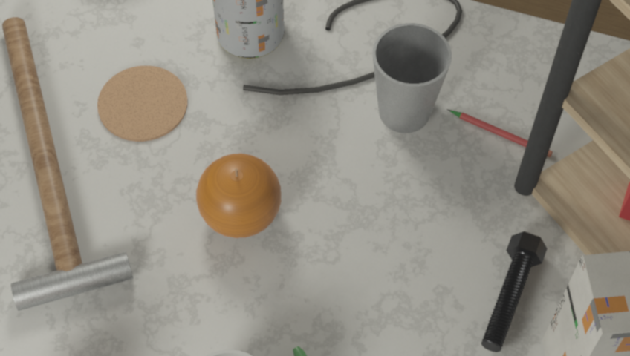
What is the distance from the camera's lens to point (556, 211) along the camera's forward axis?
1099mm

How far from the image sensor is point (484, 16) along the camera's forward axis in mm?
1238

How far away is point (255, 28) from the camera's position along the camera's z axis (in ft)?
3.802

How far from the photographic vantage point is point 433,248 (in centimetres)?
109.1

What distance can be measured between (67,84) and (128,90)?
0.067 metres

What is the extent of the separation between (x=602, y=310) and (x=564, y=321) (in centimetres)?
9.6

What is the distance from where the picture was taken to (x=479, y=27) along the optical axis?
48.45 inches

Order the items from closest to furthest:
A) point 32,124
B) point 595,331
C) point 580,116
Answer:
point 595,331, point 580,116, point 32,124

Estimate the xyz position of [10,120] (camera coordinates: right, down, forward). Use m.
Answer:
(-0.317, -0.060, 1.164)

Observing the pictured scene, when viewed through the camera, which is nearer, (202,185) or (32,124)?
(202,185)

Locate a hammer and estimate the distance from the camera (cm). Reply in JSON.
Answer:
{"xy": [52, 193], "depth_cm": 109.1}

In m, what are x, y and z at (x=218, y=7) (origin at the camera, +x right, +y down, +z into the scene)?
(-0.100, -0.176, 1.150)

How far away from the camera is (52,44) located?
47.86 inches

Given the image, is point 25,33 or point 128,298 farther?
point 25,33

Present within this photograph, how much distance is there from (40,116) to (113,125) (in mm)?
74

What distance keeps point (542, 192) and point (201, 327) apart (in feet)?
1.183

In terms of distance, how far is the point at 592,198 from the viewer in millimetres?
1107

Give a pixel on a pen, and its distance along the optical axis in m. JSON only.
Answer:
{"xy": [492, 129], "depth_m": 1.154}

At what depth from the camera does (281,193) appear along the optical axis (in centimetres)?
112.2
